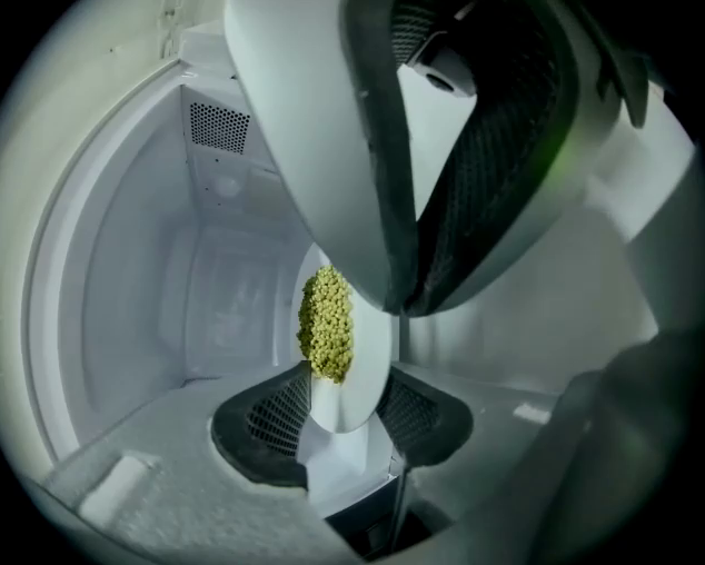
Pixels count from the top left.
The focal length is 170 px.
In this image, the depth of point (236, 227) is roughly 22.9 centimetres.
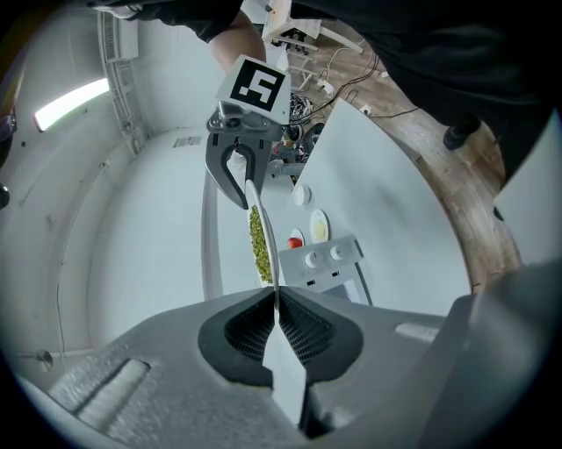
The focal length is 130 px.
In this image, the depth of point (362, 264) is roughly 36.5 centimetres.
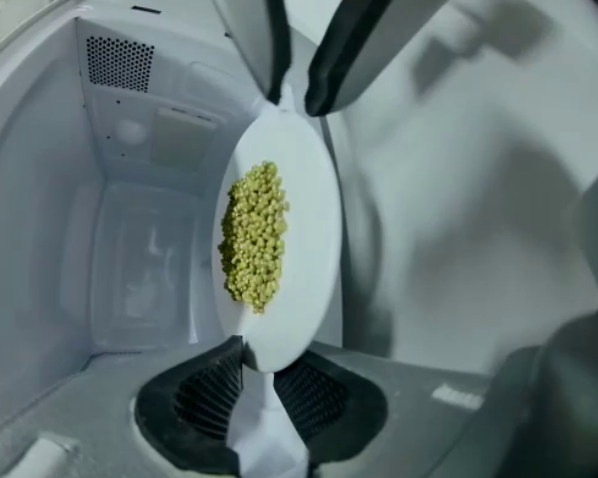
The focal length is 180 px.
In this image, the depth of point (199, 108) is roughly 13.2 centimetres.
